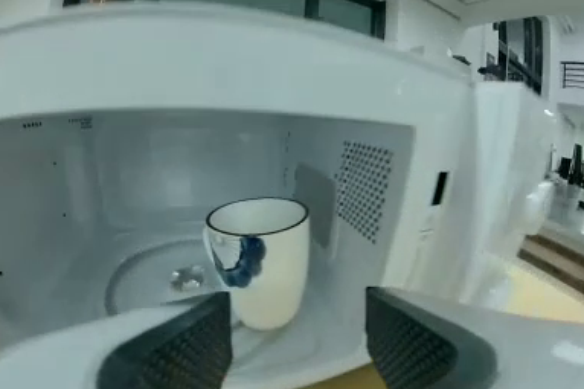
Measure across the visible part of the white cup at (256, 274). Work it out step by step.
Actual size ≈ 10.6 cm
Edges: (256, 199), (256, 328)
Size in pixels = 328 − 199 = 129 px
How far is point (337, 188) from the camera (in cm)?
19.5
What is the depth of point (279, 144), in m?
0.38
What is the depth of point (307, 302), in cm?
20.5
